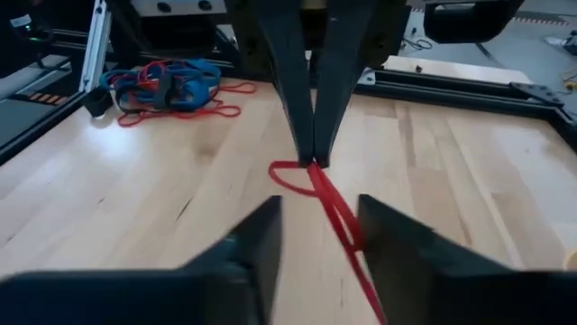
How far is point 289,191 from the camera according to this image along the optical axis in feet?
1.070

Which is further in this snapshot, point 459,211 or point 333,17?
point 459,211

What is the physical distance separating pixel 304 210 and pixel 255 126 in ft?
0.527

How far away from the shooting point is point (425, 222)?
304 mm

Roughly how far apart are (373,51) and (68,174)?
13.97 inches

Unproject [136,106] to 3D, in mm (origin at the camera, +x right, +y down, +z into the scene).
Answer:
(-223, -79, 430)

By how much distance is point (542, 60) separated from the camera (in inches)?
110.16

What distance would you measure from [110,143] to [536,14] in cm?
530.1

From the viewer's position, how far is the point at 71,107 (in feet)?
1.400

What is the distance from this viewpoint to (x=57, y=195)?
306 mm

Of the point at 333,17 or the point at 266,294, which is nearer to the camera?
the point at 266,294

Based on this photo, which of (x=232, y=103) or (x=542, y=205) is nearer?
(x=542, y=205)

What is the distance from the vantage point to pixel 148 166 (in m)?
0.345

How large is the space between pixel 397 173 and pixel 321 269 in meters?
0.164

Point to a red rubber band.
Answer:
[329, 203]

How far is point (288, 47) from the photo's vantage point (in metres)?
0.105

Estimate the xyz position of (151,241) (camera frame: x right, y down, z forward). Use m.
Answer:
(-0.127, 0.076, 0.272)

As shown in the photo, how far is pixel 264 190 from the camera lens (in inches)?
12.86
